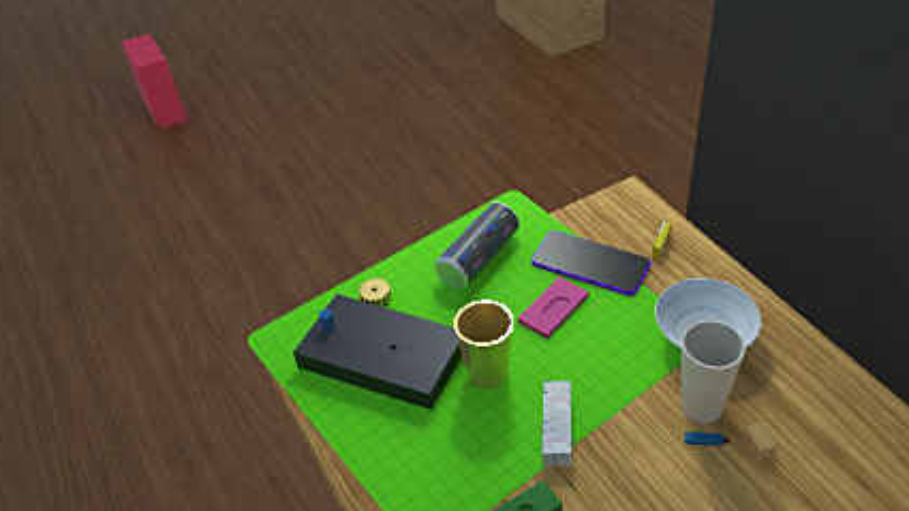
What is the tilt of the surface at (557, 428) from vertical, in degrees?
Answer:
90
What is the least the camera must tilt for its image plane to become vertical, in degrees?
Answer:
44
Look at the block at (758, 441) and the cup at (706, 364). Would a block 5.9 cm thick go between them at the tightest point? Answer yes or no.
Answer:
No
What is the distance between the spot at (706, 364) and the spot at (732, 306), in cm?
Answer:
12.3
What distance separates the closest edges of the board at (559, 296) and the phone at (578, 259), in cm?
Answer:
1.0
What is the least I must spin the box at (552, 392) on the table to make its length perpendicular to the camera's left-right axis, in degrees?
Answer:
9
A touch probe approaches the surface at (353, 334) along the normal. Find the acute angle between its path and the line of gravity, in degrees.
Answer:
0
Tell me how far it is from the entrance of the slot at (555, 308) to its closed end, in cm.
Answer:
0.4
